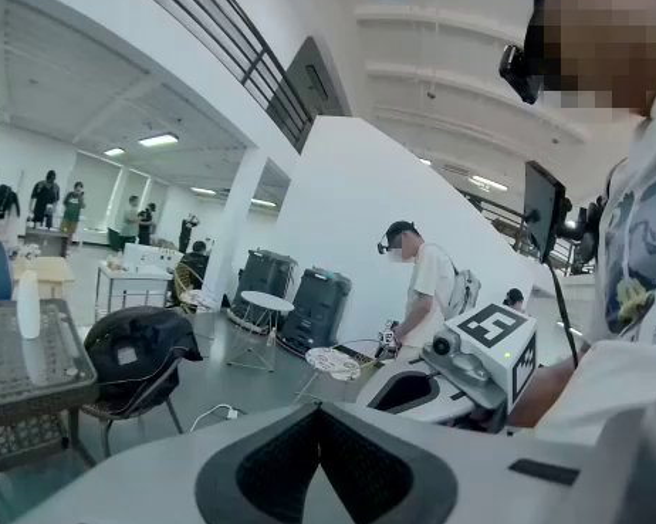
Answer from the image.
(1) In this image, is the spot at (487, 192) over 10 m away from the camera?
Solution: No
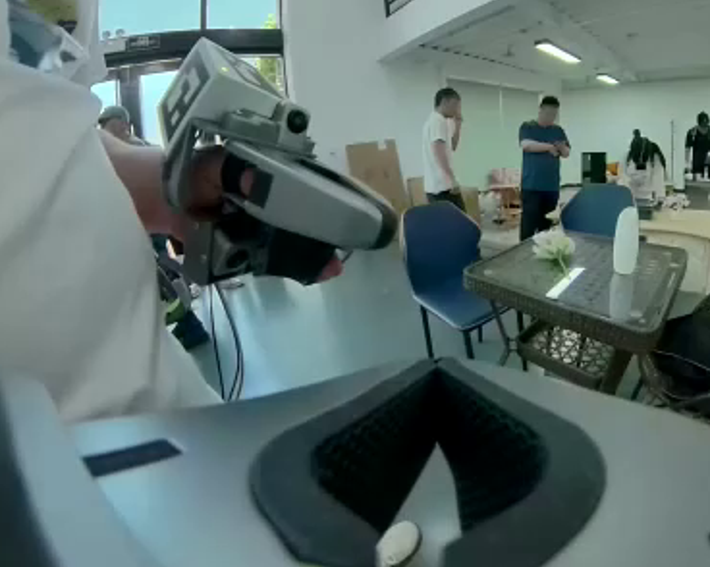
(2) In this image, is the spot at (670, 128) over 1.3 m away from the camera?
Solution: Yes
